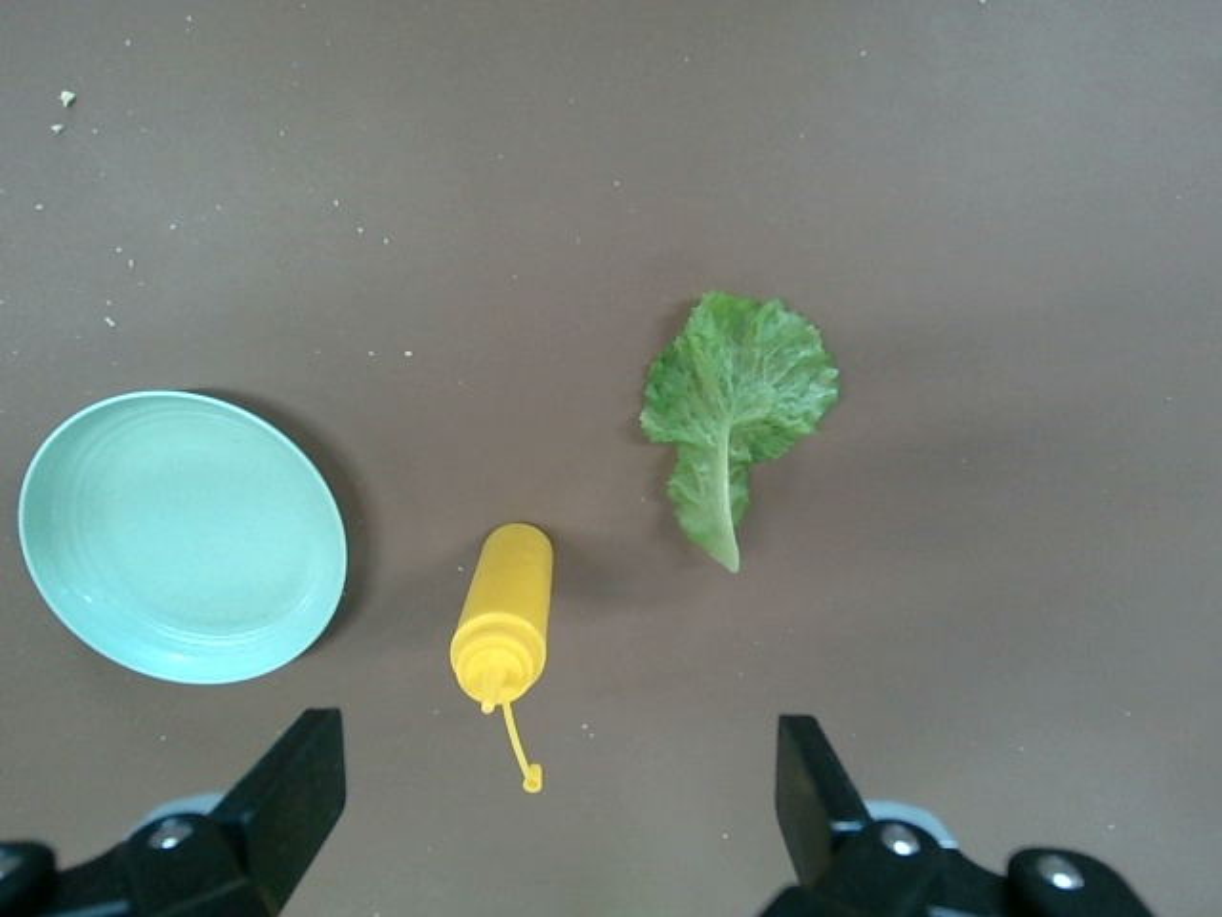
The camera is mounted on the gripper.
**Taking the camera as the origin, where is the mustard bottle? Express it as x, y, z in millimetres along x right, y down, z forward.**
[-55, 88, 349]

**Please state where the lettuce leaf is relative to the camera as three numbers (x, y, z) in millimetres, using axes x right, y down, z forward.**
[76, -47, 458]

